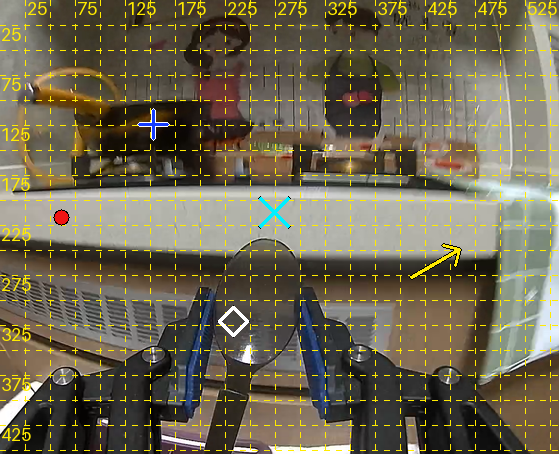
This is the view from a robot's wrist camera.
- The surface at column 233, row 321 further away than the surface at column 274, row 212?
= No
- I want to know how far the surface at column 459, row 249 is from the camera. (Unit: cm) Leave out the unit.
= 23.8
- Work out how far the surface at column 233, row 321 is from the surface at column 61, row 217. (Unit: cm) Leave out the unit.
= 26.0
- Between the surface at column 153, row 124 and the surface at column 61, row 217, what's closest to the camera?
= surface at column 61, row 217
